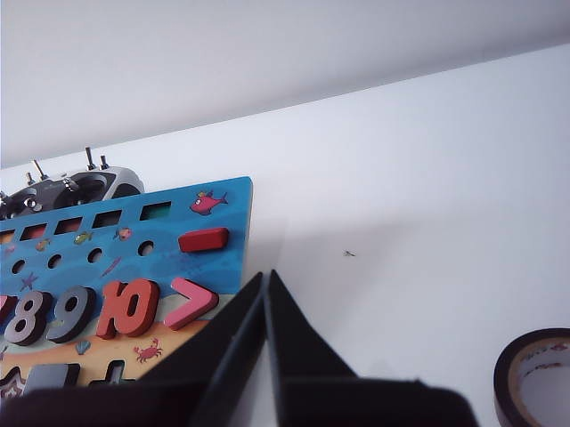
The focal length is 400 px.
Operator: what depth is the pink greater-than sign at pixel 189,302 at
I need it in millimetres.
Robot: 259 millimetres.
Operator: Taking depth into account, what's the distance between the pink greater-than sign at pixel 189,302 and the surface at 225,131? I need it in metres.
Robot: 0.369 metres.
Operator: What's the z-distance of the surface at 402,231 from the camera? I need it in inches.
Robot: 12.4 inches.
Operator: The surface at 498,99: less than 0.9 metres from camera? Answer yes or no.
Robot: Yes.
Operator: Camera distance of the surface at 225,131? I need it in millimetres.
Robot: 582 millimetres.
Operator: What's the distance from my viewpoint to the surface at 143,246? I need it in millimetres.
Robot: 308 millimetres.
